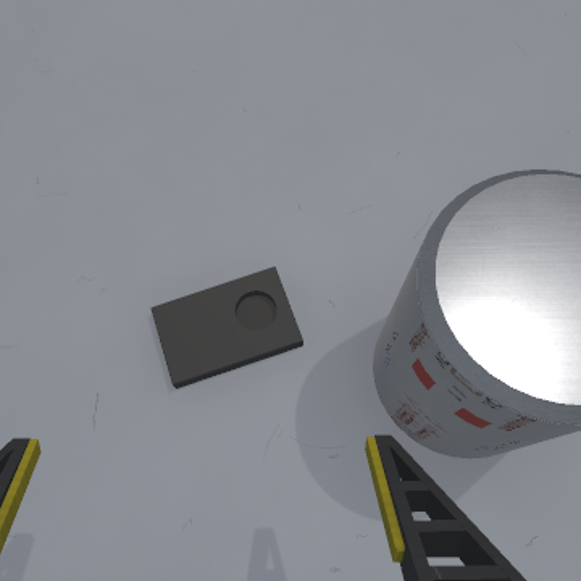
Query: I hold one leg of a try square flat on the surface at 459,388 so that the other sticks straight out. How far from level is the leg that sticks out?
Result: 0 deg.
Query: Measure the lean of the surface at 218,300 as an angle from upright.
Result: 90 deg.
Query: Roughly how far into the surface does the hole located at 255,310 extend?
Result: 0.6cm.
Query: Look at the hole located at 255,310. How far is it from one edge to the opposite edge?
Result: 1.9cm.
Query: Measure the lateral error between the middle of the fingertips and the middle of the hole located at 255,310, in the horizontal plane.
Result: 6.9cm.
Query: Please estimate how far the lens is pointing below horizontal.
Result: 70 deg.
